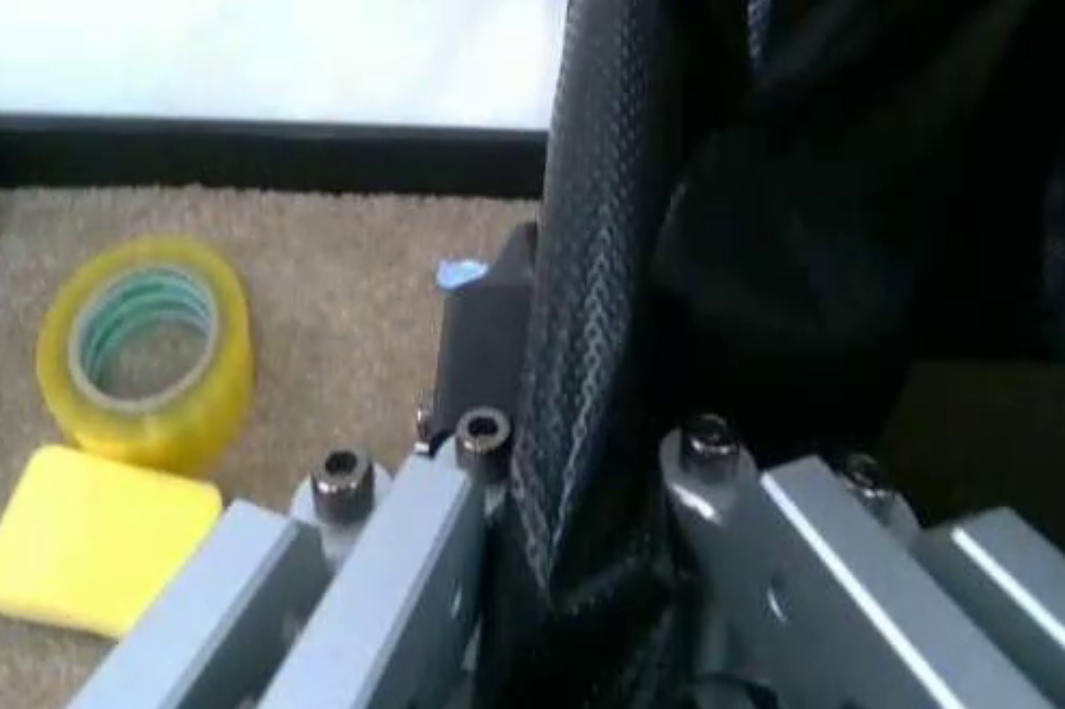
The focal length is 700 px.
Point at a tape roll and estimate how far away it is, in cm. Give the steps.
Position in the image: (149, 281)
Edge pixels: (37, 355), (251, 355)
Span in the image = 251 − 37 = 214 px
True span ≈ 13.3 cm
Depth = focal length × true span ÷ span in the image = 700 × 13.3 ÷ 214 = 43.5 cm
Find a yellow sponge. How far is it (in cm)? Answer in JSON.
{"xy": [93, 535], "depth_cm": 37.7}
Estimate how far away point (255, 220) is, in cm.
54.7
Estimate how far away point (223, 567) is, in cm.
7.1
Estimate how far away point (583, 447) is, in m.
0.083
